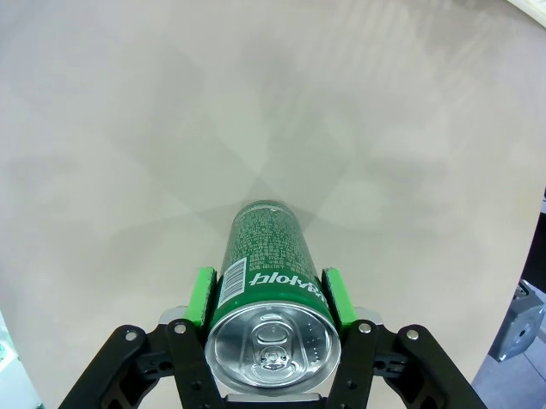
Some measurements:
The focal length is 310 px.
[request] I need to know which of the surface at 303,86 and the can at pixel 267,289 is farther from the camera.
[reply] surface at 303,86
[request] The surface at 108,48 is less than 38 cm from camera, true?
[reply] yes
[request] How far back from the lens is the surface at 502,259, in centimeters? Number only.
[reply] 25.2
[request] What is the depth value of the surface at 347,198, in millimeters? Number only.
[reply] 225
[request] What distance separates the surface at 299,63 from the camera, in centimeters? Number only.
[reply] 19.8
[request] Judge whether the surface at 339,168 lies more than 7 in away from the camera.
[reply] yes
